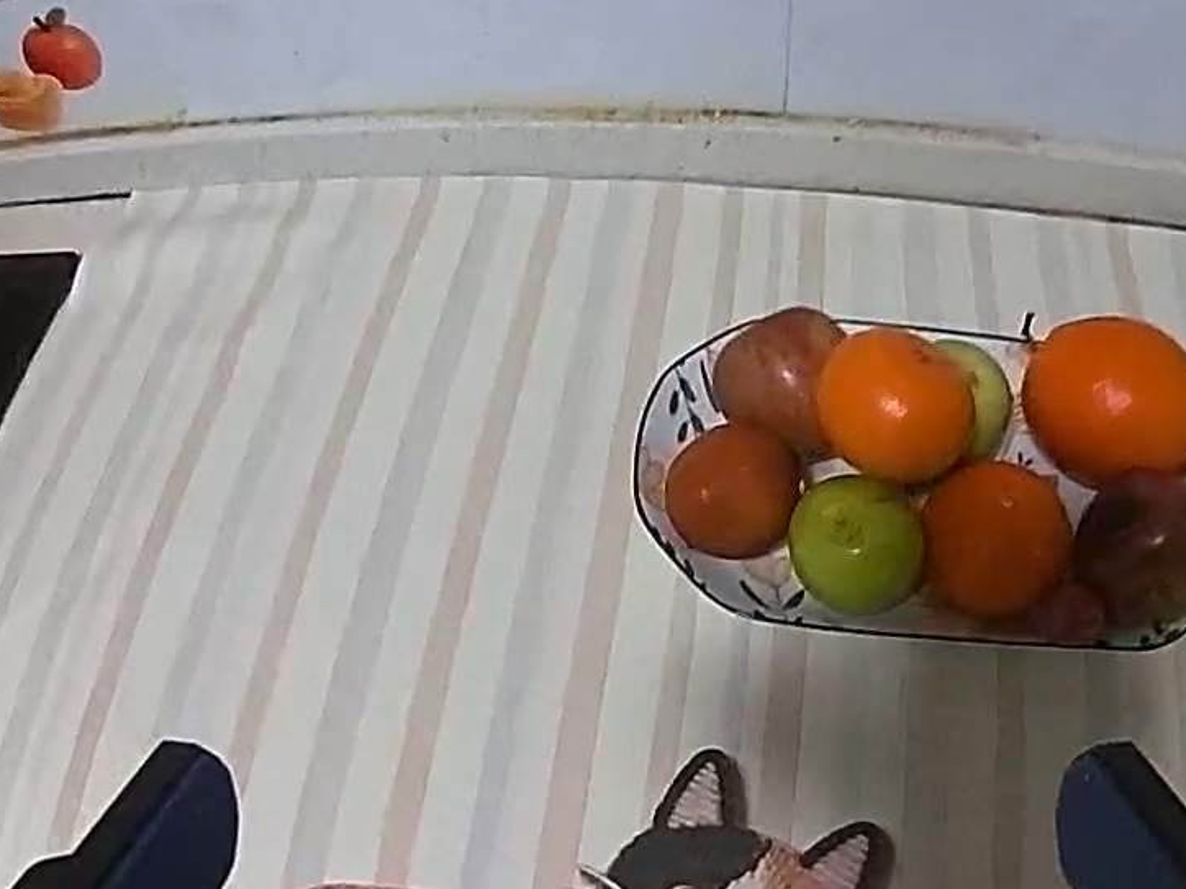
Prompt: If the smaller orange located at 993,521 were dragged vertically to the bottom of the photo, would the bottom-right quarter contain it?
Response: yes

Prompt: For a person standing opposite the camera and facing it, which side of the dark reddish fruit located at 729,491 is the smaller orange located at 993,521 on from their point of view, right or left?
Response: left

Prompt: Does the large orange located at 1111,388 lie within pixel columns width / 2 to width?
Response: yes

